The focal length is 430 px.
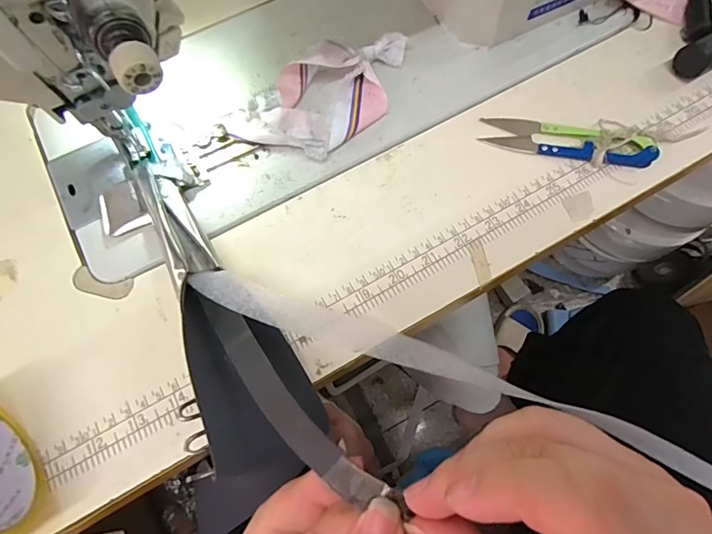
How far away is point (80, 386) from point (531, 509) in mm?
261

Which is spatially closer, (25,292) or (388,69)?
(25,292)

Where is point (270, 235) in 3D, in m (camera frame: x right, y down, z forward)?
(-0.059, -0.022, 0.296)

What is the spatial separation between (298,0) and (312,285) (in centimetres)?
25.9

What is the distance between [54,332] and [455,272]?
263 mm

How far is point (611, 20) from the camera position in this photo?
1.157 feet

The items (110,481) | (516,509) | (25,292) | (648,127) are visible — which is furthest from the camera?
(648,127)

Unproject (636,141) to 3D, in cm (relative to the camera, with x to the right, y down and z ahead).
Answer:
(20.0, -9.0, 30.6)

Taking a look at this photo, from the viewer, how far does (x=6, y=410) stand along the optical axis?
0.253 m

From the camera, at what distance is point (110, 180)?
0.314 metres

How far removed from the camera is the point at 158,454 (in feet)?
0.814

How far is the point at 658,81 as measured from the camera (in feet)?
1.088

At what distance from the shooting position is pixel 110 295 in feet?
0.935

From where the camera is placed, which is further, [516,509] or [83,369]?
[83,369]

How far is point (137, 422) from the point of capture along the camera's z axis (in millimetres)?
257

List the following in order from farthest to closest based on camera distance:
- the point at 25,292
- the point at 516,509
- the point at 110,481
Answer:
the point at 25,292
the point at 110,481
the point at 516,509

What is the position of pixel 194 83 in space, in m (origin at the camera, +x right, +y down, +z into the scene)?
(-0.127, -0.145, 0.338)

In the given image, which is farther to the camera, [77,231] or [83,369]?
[77,231]

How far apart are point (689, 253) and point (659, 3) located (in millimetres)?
759

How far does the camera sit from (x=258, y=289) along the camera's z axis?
23.9cm

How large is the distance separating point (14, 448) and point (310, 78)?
314 mm

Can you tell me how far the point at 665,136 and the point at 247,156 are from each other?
1.007 feet

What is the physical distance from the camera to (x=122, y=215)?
0.989 ft
